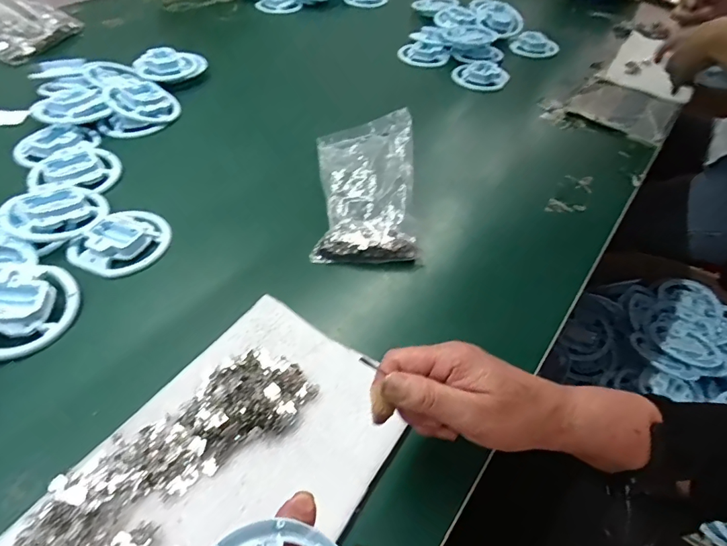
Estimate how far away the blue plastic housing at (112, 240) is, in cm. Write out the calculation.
Edges: (83, 269), (160, 216)
True span ≈ 10.3 cm
Apparent span = √((160 − 83)² + (269 − 216)²) = 93 px
Focal length ≈ 460 px
Depth = focal length × true span ÷ apparent span = 460 × 10.3 ÷ 93 = 50.9 cm
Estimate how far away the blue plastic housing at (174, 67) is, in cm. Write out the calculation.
Edges: (132, 62), (206, 69)
True span ≈ 12.6 cm
Apparent span = √((206 − 132)² + (69 − 62)²) = 74 px
Depth = focal length × true span ÷ apparent span = 460 × 12.6 ÷ 74 = 78.3 cm
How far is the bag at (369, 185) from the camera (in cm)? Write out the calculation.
Edges: (373, 119), (373, 264)
True span ≈ 17.3 cm
Apparent span = 264 − 119 = 145 px
Depth = focal length × true span ÷ apparent span = 460 × 17.3 ÷ 145 = 54.9 cm
